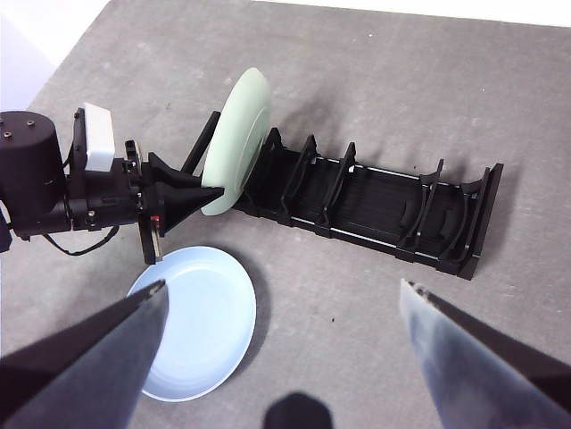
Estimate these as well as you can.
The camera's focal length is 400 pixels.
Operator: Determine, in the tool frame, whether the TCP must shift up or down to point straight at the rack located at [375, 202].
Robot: down
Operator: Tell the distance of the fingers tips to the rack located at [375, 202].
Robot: 0.435 meters
